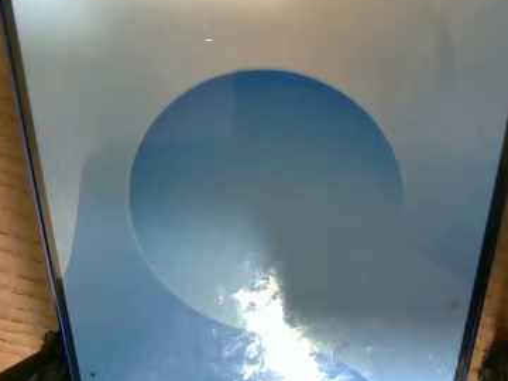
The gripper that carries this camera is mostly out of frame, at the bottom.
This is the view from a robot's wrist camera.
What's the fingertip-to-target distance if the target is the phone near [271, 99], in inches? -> 2 inches
